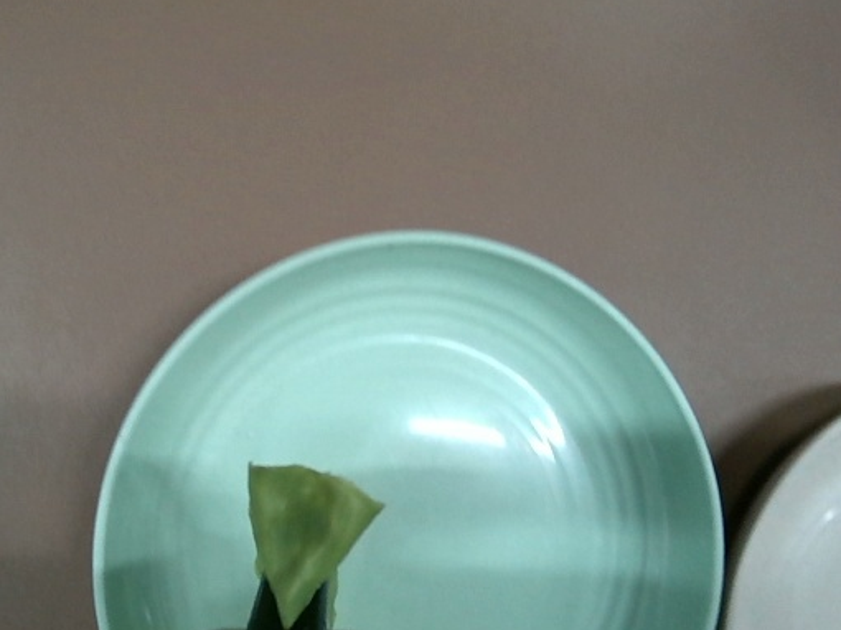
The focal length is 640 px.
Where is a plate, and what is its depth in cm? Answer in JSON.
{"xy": [437, 368], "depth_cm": 21.5}
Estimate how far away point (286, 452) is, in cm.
20.7
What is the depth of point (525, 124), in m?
0.232
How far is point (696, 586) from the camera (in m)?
0.209
